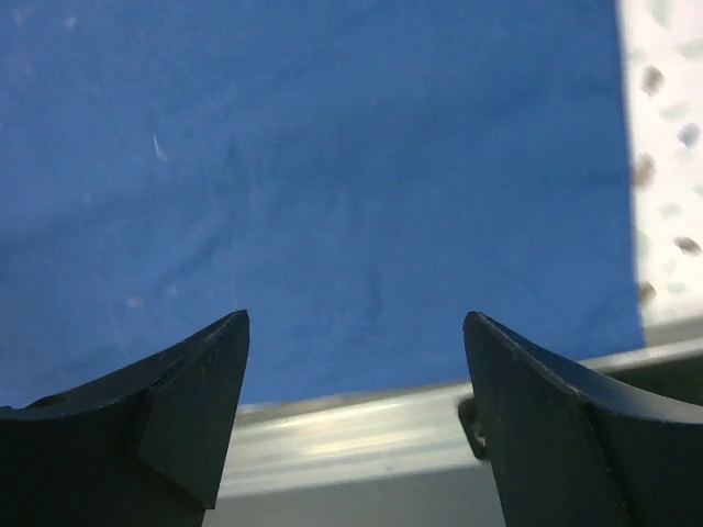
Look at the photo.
### Which would the camera see as farther away: point <584, 397> or point <575, 244>?
It would be point <575, 244>.

### Of the two, point <401, 419> and point <419, 169>, which is closest to the camera?
Point <419, 169>.

### Let me know the depth of point <40, 65>. In cm, please.
That's 27.8 centimetres.

### Distance from camera to point <115, 21>: does it exceed 10 centimetres? Yes or no?
yes

